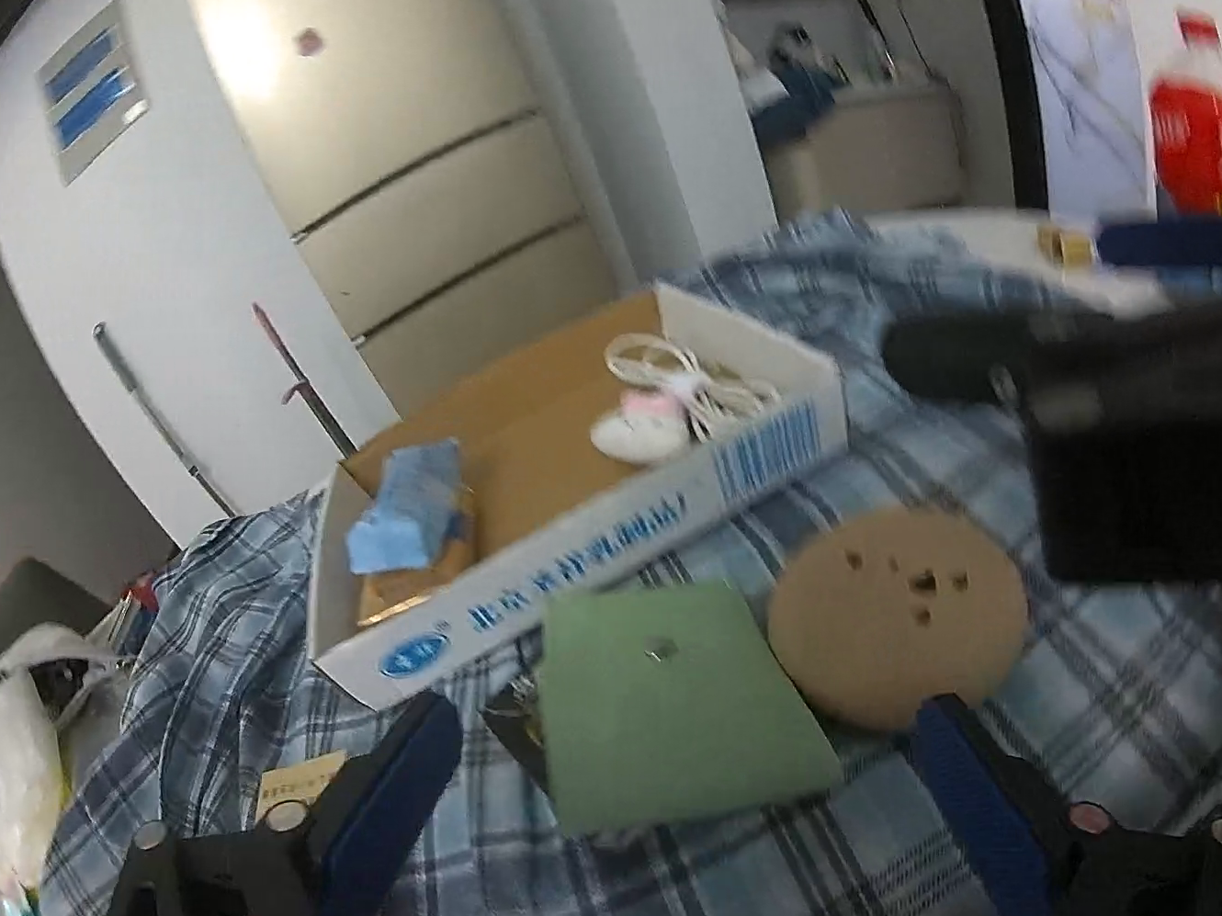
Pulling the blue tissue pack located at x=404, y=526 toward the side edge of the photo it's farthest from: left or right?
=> right
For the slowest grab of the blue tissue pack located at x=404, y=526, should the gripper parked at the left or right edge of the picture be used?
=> right
